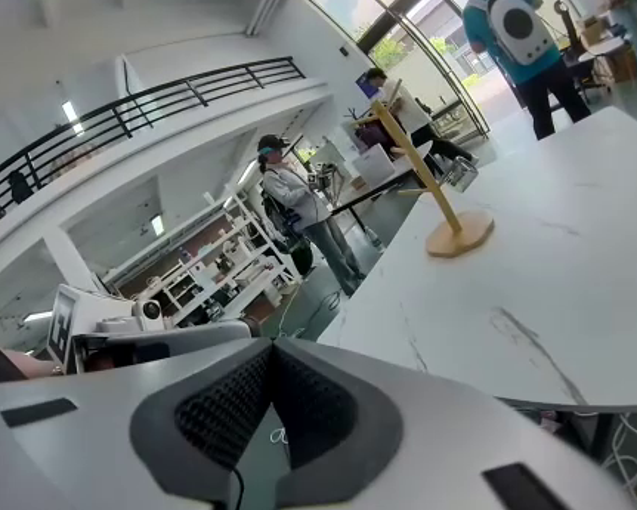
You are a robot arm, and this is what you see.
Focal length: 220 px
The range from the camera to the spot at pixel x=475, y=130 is 312.0 cm.
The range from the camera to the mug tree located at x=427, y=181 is 44.0 cm.
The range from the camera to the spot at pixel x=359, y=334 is 43.2 cm.
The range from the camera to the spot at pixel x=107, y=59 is 177.7 cm.
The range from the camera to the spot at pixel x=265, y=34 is 357.0 cm.
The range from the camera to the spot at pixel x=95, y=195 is 169.8 cm.
